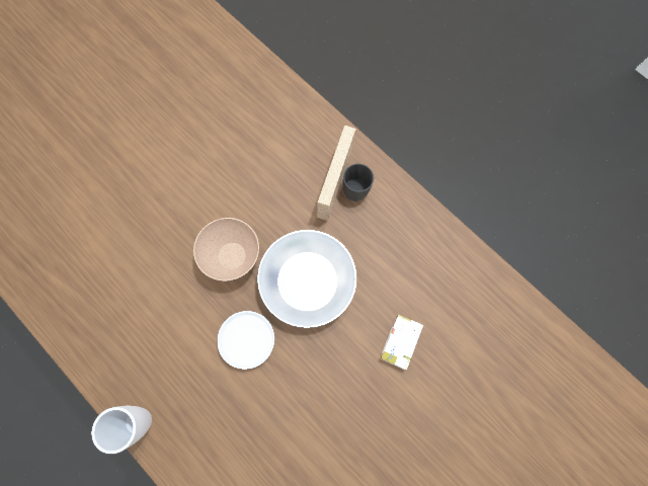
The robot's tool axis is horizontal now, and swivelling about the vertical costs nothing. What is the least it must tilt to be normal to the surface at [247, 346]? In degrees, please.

approx. 90°

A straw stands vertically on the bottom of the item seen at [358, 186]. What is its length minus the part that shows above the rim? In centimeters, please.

approx. 5.5 cm

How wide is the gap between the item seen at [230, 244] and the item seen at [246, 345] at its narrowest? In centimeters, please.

approx. 5.7 cm

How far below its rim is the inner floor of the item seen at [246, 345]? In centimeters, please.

approx. 1.5 cm

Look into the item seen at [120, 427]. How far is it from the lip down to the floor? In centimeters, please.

approx. 8.7 cm

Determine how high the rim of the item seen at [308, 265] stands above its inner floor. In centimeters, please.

approx. 3.7 cm

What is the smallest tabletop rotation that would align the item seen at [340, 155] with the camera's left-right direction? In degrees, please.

approx. 72°

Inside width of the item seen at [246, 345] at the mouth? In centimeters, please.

approx. 9.1 cm

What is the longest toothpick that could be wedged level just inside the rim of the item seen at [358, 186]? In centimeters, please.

approx. 4.9 cm

